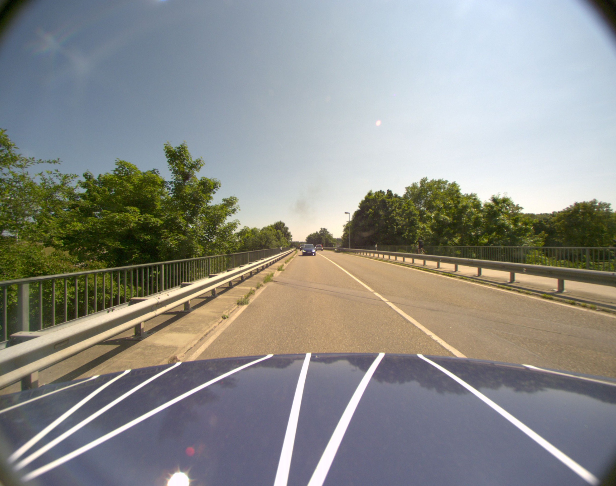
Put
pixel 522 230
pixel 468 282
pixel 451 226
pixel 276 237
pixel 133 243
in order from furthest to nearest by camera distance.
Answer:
pixel 276 237
pixel 451 226
pixel 522 230
pixel 133 243
pixel 468 282

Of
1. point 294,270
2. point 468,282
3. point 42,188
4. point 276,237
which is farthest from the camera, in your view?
point 276,237

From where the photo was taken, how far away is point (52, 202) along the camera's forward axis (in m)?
3.87

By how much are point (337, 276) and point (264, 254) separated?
29.4 ft

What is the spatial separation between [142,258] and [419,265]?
44.6ft

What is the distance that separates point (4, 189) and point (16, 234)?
83 cm

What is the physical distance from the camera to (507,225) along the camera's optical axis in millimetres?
17629

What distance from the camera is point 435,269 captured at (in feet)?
35.6

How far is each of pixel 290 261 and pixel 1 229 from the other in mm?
17297

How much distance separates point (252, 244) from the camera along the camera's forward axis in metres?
48.3

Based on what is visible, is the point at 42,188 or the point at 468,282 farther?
the point at 468,282

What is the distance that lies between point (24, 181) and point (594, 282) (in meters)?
11.3

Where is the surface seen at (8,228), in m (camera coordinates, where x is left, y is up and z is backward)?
(4.54, 0.26, -3.26)

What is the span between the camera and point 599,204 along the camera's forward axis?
43.0m

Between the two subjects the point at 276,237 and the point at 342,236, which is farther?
the point at 342,236

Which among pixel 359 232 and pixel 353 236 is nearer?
pixel 359 232

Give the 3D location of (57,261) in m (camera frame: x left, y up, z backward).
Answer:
(7.35, -0.48, -6.32)

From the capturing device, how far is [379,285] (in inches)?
306

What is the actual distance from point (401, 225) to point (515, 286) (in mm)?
31354

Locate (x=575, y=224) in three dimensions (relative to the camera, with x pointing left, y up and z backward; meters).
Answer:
(-56.46, 4.44, -45.95)

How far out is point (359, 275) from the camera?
33.5 ft

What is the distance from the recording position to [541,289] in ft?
20.9

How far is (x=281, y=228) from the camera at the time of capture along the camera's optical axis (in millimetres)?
61466
